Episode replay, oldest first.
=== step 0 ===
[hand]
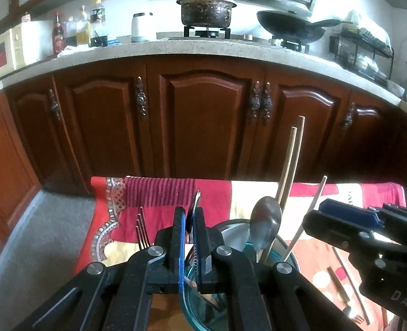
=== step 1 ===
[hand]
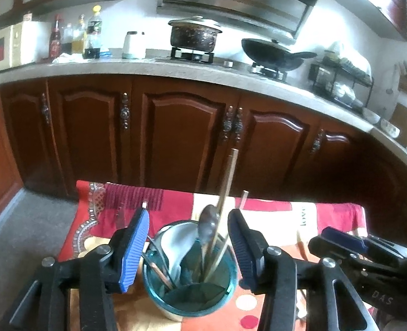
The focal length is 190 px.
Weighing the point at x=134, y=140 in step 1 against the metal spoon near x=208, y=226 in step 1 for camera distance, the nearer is the metal spoon near x=208, y=226 in step 1.
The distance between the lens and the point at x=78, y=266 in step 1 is sixty-five millimetres.
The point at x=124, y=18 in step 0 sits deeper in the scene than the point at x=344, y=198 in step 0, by four hundred ninety-nine millimetres.
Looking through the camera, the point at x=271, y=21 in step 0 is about six hundred thirty-eight millimetres away.
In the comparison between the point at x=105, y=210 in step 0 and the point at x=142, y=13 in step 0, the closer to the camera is the point at x=105, y=210 in step 0.
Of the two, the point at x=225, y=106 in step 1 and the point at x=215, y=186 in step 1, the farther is the point at x=215, y=186 in step 1.
